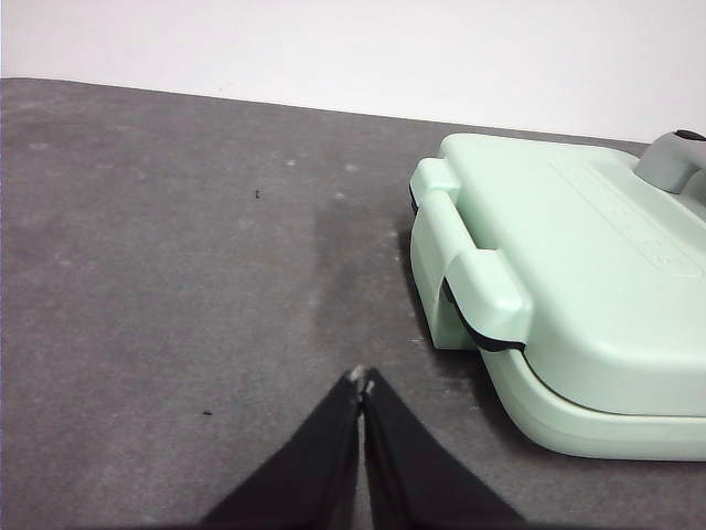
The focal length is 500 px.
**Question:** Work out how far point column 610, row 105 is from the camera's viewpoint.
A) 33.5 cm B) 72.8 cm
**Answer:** B

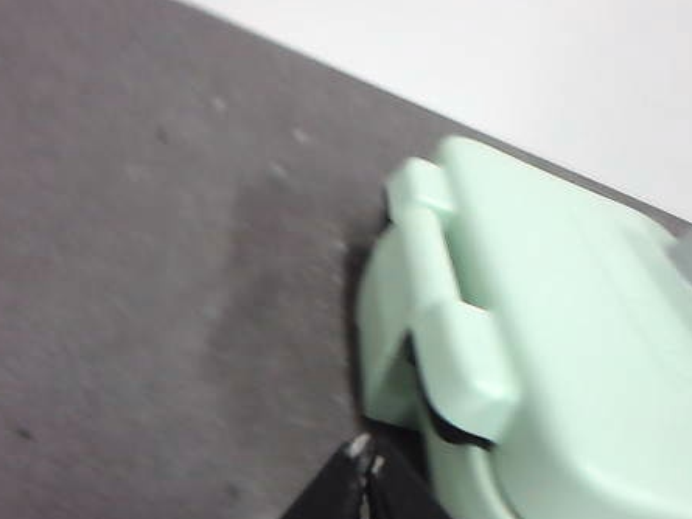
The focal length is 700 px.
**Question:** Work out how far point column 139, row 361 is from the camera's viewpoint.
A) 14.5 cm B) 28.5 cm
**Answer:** B

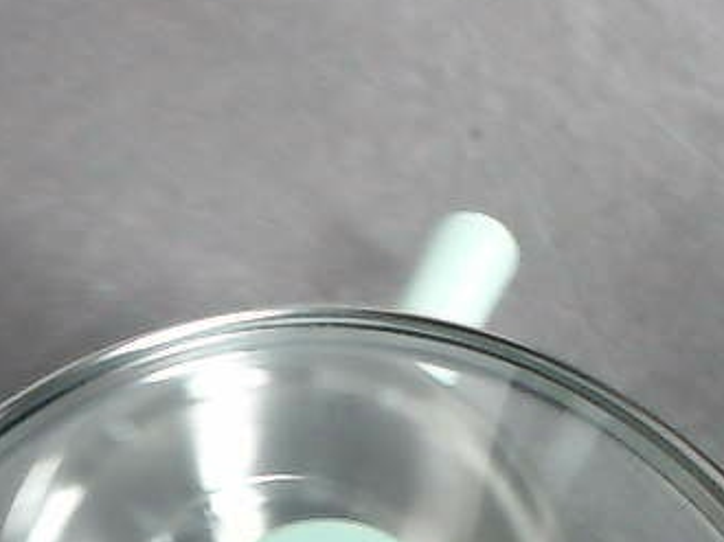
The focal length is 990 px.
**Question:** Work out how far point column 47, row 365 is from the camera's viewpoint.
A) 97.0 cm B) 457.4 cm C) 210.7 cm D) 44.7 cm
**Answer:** D

